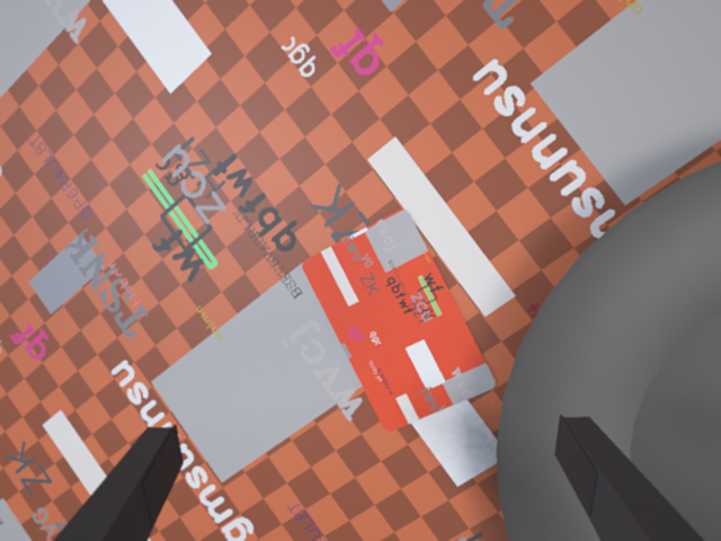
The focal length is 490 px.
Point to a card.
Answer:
[398,321]

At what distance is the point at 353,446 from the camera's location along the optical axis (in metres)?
0.23

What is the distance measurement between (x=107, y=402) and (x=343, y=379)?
12.6 cm

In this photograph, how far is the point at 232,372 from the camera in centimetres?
23.4

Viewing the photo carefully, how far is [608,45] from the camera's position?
0.19 meters

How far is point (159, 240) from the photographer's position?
0.23 meters

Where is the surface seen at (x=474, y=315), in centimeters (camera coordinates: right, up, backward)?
(4.9, -1.9, -20.8)

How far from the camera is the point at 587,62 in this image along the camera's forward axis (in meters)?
0.19

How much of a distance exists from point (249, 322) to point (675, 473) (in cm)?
18.9

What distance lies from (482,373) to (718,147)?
124 mm

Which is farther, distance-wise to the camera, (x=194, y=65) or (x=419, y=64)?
(x=194, y=65)

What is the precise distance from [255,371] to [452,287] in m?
0.10

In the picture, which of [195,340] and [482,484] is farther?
[195,340]

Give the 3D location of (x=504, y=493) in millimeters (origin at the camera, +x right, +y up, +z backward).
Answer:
(58, -90, -197)

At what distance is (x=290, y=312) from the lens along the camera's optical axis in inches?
8.85

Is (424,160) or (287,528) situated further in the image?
(287,528)

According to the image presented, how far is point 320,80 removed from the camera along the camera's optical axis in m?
0.21

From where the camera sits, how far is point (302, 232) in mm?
220
